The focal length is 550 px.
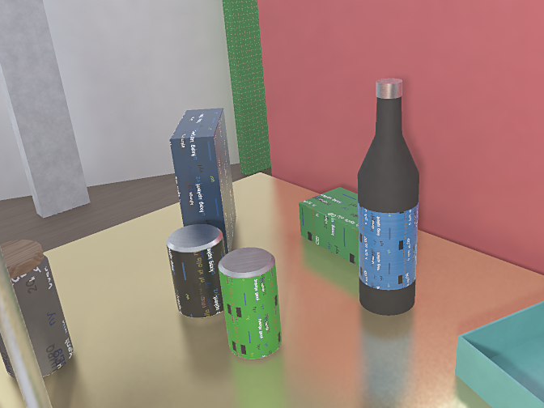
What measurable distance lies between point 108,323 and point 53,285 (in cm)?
12.4

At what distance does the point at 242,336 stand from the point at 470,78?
50.3 cm

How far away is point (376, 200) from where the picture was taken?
65.9cm

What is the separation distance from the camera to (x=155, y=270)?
2.881 feet

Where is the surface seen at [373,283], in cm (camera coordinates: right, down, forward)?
(13.2, 10.3, 71.0)

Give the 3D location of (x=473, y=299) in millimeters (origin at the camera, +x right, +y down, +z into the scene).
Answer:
(274, 130, 736)

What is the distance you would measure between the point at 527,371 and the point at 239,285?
0.336 meters

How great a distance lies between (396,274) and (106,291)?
1.403 feet

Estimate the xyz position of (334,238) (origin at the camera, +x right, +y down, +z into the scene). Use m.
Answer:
(0.099, 0.054, 0.866)

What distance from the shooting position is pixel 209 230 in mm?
746

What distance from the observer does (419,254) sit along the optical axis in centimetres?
85.6

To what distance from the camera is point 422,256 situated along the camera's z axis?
850 mm

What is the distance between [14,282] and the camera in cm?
61.4

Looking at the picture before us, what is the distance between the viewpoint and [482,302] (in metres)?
0.729

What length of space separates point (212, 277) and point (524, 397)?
0.393 m

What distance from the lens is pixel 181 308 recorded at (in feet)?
2.469

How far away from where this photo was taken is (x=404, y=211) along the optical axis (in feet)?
2.167
